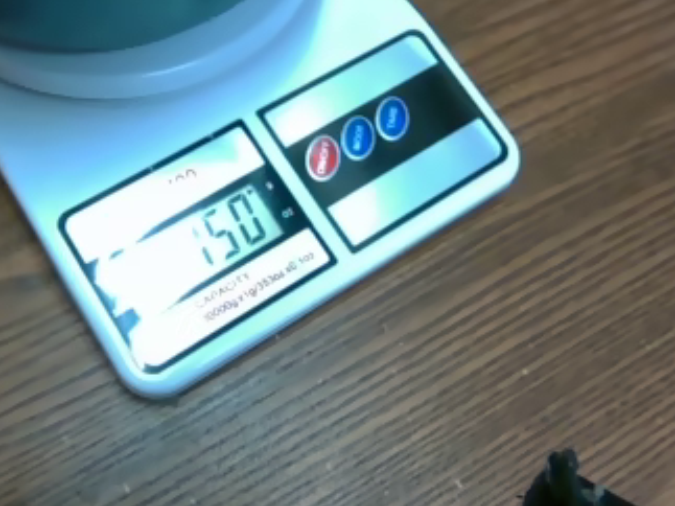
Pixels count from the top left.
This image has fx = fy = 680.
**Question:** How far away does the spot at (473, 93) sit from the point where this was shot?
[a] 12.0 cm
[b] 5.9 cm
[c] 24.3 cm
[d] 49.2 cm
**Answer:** c

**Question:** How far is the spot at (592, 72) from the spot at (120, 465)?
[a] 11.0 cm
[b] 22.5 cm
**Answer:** b

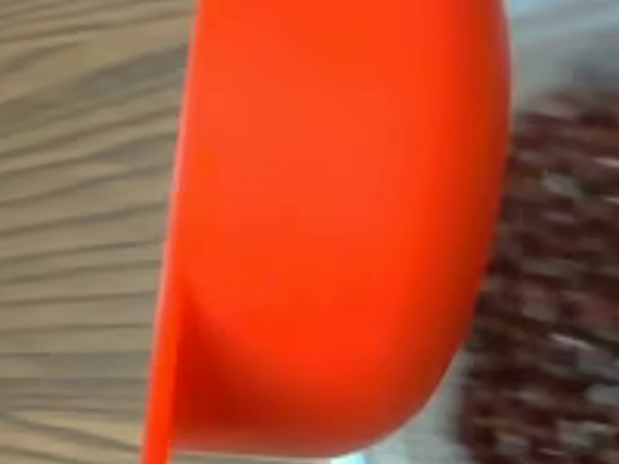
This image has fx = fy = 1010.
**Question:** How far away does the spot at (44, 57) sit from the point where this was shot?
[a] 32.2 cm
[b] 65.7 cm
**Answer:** a

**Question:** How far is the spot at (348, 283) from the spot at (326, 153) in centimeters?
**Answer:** 1.3 cm

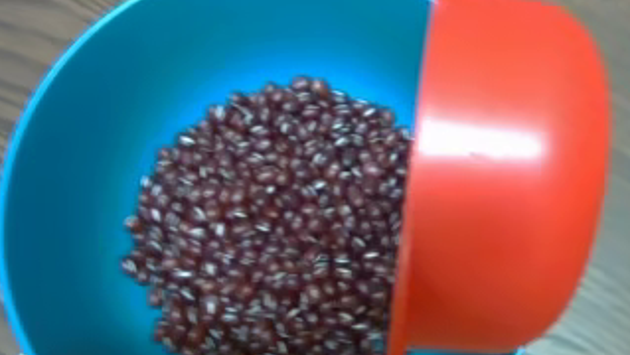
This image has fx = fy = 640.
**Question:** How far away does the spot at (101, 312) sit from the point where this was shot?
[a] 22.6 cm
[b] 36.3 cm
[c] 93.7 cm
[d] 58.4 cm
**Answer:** a

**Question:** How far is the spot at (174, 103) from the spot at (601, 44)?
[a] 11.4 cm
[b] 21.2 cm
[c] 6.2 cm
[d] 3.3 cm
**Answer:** b

